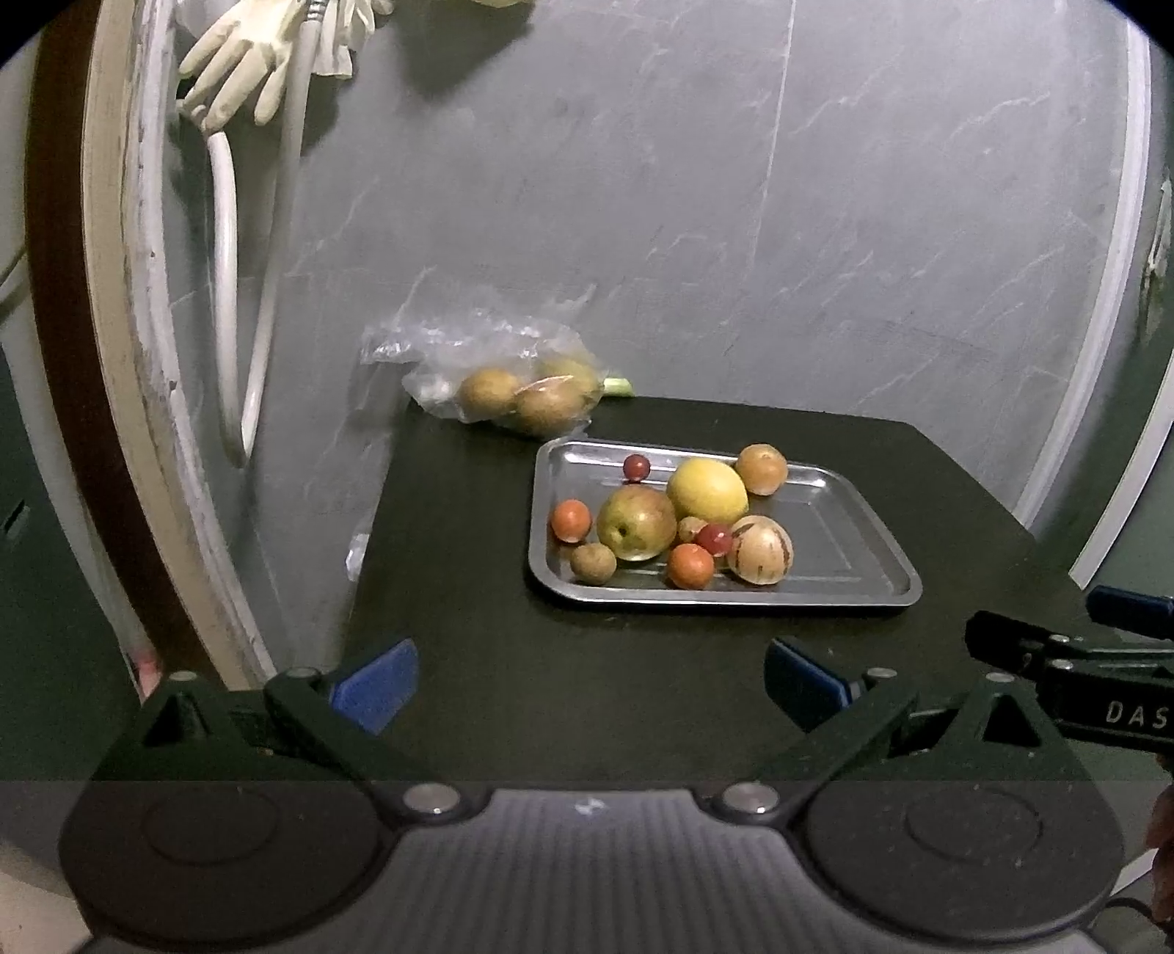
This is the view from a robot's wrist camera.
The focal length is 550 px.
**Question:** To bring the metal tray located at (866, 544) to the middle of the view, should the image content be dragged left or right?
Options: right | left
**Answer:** left

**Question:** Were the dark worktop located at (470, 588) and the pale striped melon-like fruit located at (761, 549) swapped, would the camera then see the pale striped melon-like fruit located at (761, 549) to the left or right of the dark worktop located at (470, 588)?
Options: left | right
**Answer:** left

